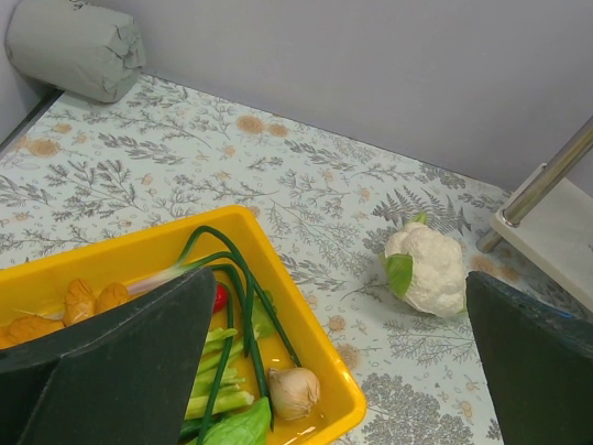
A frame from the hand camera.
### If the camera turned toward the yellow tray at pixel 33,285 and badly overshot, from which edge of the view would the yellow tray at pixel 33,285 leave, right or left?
Right.

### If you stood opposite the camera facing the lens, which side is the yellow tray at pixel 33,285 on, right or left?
Right.

